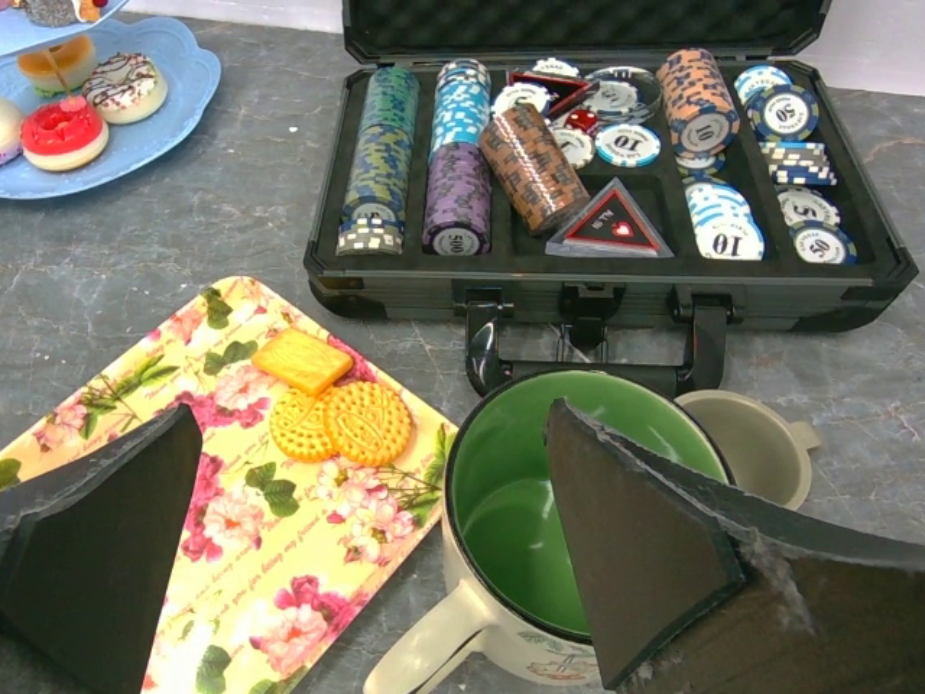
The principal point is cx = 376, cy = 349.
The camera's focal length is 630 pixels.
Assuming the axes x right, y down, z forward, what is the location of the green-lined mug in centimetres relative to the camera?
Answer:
(4.3, 8.5, 20.0)
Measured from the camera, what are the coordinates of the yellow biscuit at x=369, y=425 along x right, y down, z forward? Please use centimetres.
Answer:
(-0.4, 4.1, 33.8)
